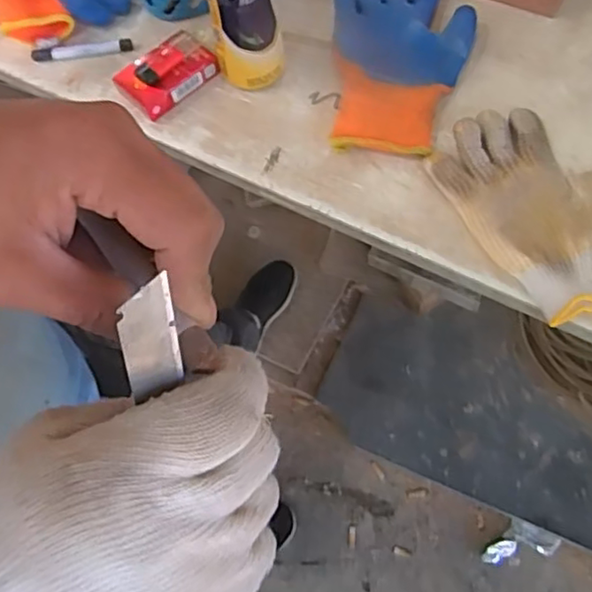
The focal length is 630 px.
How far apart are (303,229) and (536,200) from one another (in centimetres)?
89.6

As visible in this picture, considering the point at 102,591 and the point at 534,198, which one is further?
the point at 534,198

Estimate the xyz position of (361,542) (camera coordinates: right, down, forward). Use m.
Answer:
(0.124, 0.466, 1.194)

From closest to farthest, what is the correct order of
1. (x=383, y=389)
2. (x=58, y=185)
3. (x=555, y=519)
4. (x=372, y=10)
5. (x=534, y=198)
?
(x=58, y=185), (x=534, y=198), (x=372, y=10), (x=555, y=519), (x=383, y=389)

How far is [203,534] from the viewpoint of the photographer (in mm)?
214

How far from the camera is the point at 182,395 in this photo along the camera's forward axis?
0.703ft

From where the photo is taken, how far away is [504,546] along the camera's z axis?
1.147 meters

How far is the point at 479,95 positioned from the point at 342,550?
2.982 feet

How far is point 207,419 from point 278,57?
47.1 cm

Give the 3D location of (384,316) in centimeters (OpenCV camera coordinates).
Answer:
(19.0, 4.3, 134.0)

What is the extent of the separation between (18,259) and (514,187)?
43.7 cm

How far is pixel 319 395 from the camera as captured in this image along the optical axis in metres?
1.296

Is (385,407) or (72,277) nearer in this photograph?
(72,277)

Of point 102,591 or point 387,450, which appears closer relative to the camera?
point 102,591

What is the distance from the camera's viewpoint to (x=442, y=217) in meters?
0.536

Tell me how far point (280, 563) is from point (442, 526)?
310 millimetres

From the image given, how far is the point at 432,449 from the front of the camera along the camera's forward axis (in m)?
1.213

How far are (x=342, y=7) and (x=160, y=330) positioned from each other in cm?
52.2

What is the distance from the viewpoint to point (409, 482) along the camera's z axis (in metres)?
1.218

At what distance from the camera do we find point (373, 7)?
0.613m

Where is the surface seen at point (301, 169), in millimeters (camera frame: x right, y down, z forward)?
(5, -117, 577)

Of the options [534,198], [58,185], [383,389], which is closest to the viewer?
[58,185]

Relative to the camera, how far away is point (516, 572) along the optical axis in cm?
114.8
